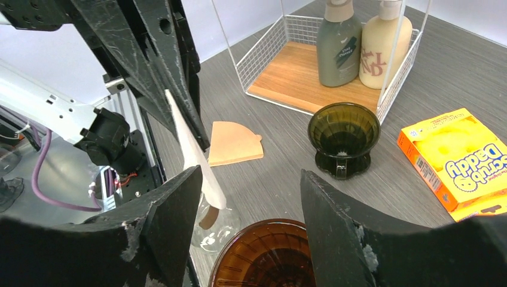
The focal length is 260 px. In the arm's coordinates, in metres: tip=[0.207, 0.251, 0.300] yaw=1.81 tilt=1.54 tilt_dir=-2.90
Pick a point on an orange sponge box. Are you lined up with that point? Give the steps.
Orange sponge box: pixel (455, 150)
Spot straight below the gripper: (276, 223)
Offset right in the image ≈ 0.240 m
Offset up in the image ≈ 0.140 m
Image right, in the arm's axes = (cos(yaw), sin(yaw)) = (cos(1.81), sin(1.81)) = (-0.237, 0.972)
Image up, in the arm's axes = (-sin(yaw), cos(yaw)) = (-0.972, -0.237)
Move = offset right × image right + offset up × image up = 0.240 × (-0.237, 0.972) + 0.140 × (-0.972, -0.237) = (-0.193, 0.200) m
Target = tip + move = (0.207, 0.251) + (-0.193, 0.200) = (0.014, 0.451) m
Length of the move = √((-0.193)² + 0.200²) = 0.278 m
Lined up (within 0.02 m)? 0.278 ≥ 0.02, so no
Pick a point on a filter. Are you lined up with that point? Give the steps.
Filter: pixel (344, 125)
Spot straight below the gripper: (276, 223)
Offset right in the image ≈ 0.098 m
Offset up in the image ≈ 0.213 m
Image right, in the arm's axes = (cos(yaw), sin(yaw)) = (cos(1.81), sin(1.81)) = (-0.237, 0.972)
Image up, in the arm's axes = (-sin(yaw), cos(yaw)) = (-0.972, -0.237)
Move = offset right × image right + offset up × image up = 0.098 × (-0.237, 0.972) + 0.213 × (-0.972, -0.237) = (-0.230, 0.045) m
Target = tip + move = (0.207, 0.251) + (-0.230, 0.045) = (-0.023, 0.296) m
Length of the move = √((-0.230)² + 0.045²) = 0.234 m
Lined up (within 0.02 m)? 0.234 ≥ 0.02, so no
